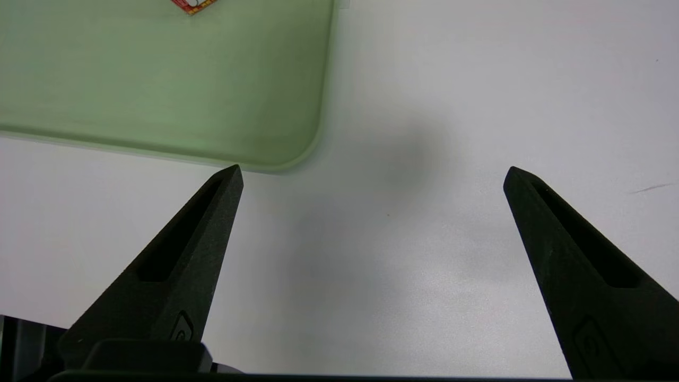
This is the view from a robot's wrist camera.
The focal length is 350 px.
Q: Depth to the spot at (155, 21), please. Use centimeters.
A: 23.5 cm
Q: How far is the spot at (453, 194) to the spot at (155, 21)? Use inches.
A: 9.2 in
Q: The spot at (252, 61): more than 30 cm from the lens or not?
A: nope
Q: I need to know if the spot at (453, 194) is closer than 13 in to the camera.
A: yep
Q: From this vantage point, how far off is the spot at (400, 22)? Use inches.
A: 8.4 in
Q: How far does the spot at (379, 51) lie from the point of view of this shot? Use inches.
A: 8.5 in
